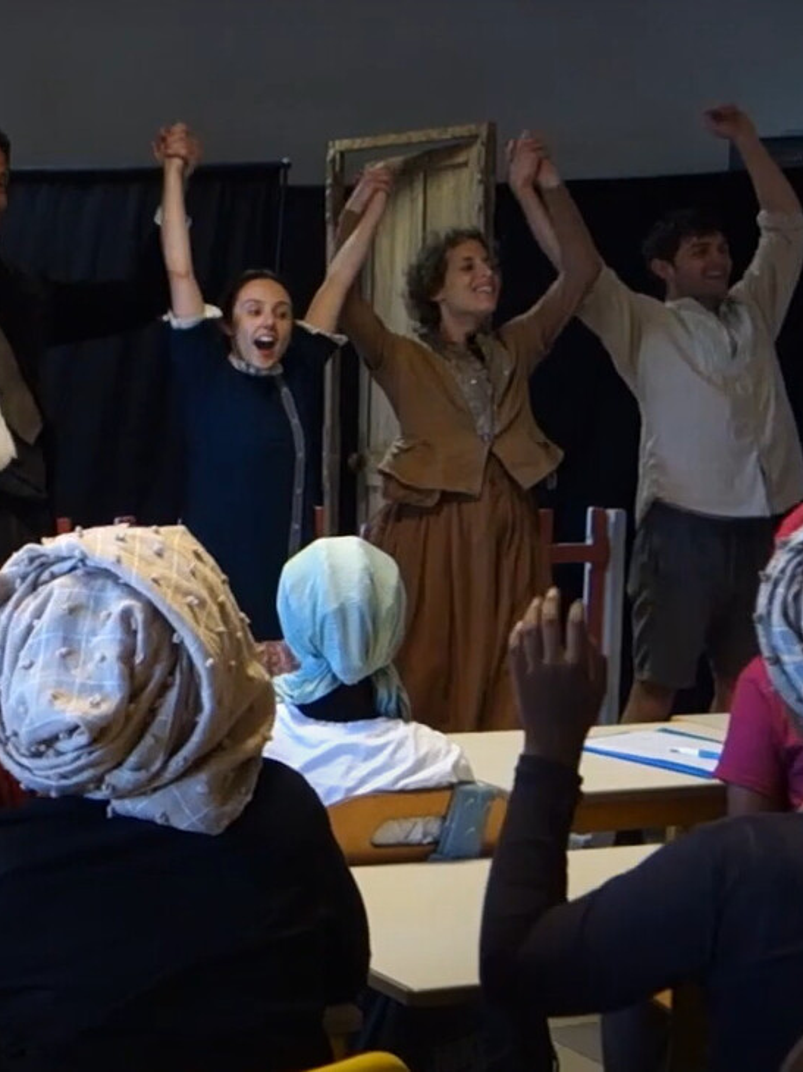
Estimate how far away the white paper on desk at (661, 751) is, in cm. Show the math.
Edges: (588, 738), (717, 767)
Physical span ≈ 20.5 cm
Span in pixels = √((717 − 588)² + (767 − 738)²) = 132 px
Focal length ≈ 2000 px
Depth = focal length × physical span / span in pixels = 2000 × 20.5 / 132 = 310.6 cm
